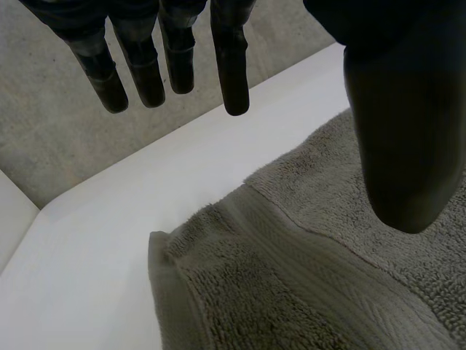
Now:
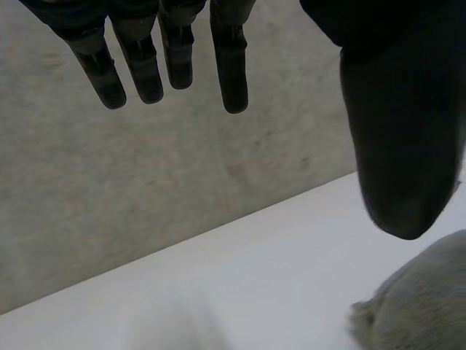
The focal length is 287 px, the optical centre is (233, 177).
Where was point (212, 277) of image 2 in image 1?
[256, 120]
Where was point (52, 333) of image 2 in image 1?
[125, 183]
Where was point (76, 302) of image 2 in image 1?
[137, 164]
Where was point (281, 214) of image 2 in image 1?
[313, 64]
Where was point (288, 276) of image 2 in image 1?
[332, 102]
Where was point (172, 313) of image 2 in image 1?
[228, 148]
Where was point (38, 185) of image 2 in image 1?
[70, 62]
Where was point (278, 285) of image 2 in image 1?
[324, 109]
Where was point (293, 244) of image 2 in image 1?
[332, 81]
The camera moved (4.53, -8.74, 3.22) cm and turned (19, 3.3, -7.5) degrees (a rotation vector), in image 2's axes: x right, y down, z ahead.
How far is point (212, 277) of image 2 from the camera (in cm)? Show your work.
Same point in image 1: (256, 120)
Lens distortion: small
Corrected for the turn = (256, 120) rotated by (-19, -3.3, 7.5) degrees = (240, 218)
Shift in y = 218 - 277 = -59 px
Pixels from centre = 218 - 177 = 41 px
Depth = (focal length * move down - pixels from centre * move ahead) / shift = (287 * (-8.74) - 41 * 3.22) / (-59) = (-2508.38 - 132.02) / (-59) = -2640.4 / (-59) = 44.8 cm
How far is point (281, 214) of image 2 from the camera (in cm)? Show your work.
Same point in image 1: (313, 64)
Lens distortion: small
Corrected for the turn = (313, 64) rotated by (-19, -3.3, 7.5) degrees = (298, 174)
Shift in y = 174 - 214 = -40 px
Pixels from centre = 174 - 177 = -3 px
Depth = (focal length * move down - pixels from centre * move ahead) / shift = (287 * (-8.74) - (-3) * 3.22) / (-40) = (-2508.38 - (-9.66)) / (-40) = -2498.72 / (-40) = 62.5 cm
